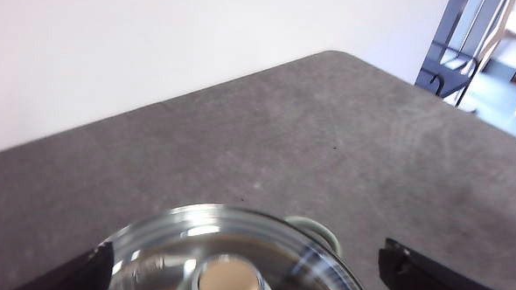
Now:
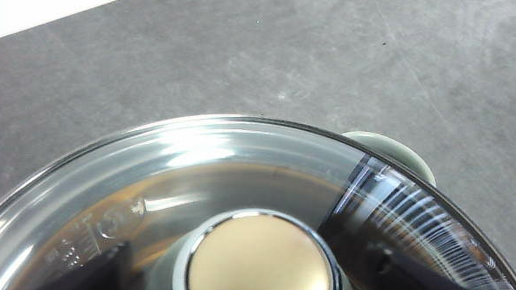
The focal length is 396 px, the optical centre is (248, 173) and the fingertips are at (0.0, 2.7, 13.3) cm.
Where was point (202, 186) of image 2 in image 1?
[200, 250]
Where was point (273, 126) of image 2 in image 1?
[244, 213]
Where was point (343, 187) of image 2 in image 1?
[286, 252]
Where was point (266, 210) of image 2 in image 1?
[233, 255]
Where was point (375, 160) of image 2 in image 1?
[305, 236]
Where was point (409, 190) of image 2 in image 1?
[324, 256]
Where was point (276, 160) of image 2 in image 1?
[246, 234]
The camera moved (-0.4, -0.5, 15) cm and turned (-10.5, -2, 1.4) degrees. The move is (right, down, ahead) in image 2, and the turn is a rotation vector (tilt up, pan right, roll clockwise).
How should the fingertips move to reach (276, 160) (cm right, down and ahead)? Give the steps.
Same point in image 1: (246, 234)
Lens distortion: small, but the point shifts too little to triangulate reliably
Depth by eye ≈ 20.7 cm
Right of the camera = (x - centre x) * depth / focal length = (276 - 248) * 20.7 / 396 = 1.5 cm
Down from the camera = (y - centre y) * depth / focal length = (160 - 173) * 20.7 / 396 = -0.7 cm
Offset = (right, down, depth) - fingertips = (1.5, -0.7, 20.7) - (0.0, 2.7, 13.3) = (1.5, -3.4, 7.4) cm
Between the fingers? no
